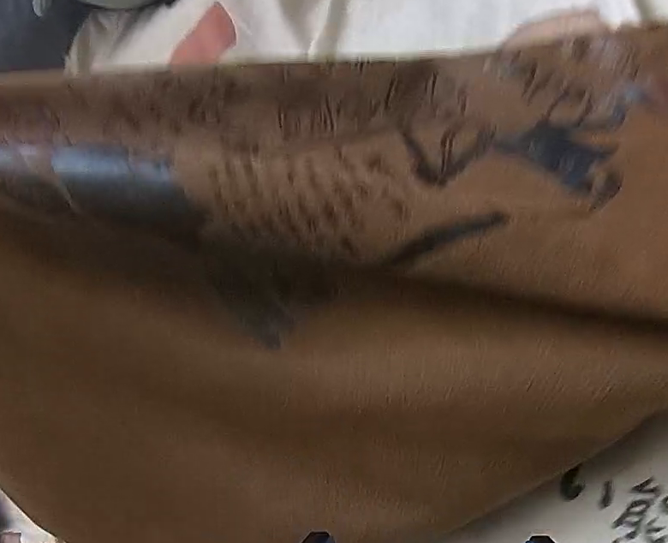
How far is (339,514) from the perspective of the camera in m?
0.190

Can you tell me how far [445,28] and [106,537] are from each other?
30.1 centimetres

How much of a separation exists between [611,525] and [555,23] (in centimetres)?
24.1

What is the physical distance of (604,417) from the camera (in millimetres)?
165

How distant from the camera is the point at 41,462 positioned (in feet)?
0.600

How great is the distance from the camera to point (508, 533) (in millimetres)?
188

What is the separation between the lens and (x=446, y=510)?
184 mm

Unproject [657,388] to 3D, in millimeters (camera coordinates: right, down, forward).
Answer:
(89, 30, 159)

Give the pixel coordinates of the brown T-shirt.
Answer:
[447,263]

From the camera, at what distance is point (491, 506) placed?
0.181m

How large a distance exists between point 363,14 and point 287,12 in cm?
7.2

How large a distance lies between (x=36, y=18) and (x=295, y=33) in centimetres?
34.5

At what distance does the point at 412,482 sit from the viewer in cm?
18.5

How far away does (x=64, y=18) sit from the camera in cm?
59.9

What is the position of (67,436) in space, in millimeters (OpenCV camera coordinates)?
(-86, 47, 187)
